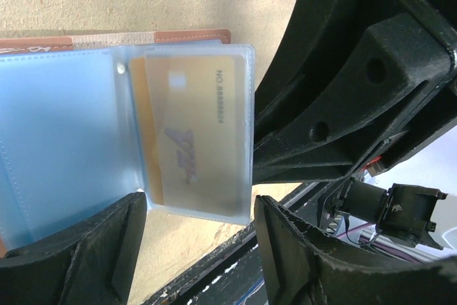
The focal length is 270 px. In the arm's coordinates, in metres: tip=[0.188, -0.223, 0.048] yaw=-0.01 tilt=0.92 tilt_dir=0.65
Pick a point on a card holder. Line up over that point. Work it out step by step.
Card holder: at (44, 117)
Where the gripper would land: (190, 194)
Error right in the image ~ -0.059 m
Error up in the image ~ 0.048 m
Image right, in the arm's axes = (cos(yaw), sin(yaw)) = (cos(-0.01), sin(-0.01)) = (1.000, -0.010)
Image up, in the arm's axes = (-sin(yaw), cos(yaw)) = (0.010, 1.000)
Move = error right * image right + error up * image up = -0.059 * (1.000, -0.010) + 0.048 * (0.010, 1.000) = (-0.059, 0.049) m
New position = tip + move = (0.188, -0.223) + (-0.059, 0.049) = (0.129, -0.174) m
Distance to move = sqrt((-0.059)**2 + 0.049**2) = 0.077 m
Lined up already (within 0.02 m)? 0.077 >= 0.02, so no
